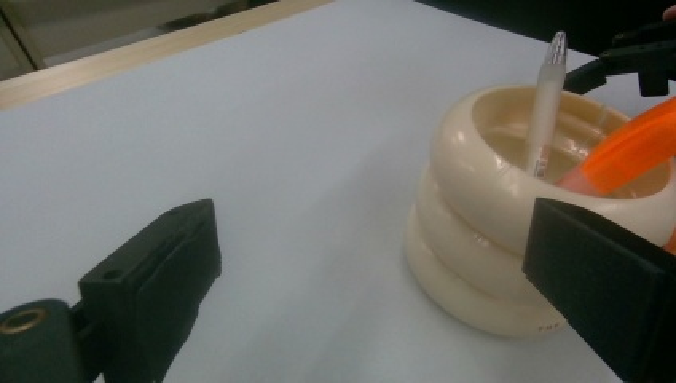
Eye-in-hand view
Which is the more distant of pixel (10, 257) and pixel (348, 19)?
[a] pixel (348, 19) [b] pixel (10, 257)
a

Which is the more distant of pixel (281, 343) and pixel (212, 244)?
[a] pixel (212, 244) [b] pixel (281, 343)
b

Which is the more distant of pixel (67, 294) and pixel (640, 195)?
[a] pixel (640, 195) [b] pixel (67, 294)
b

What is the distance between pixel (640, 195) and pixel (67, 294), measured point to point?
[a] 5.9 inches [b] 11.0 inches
b

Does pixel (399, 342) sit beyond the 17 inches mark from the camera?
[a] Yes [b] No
b

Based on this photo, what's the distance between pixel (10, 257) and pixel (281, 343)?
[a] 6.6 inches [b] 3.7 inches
a

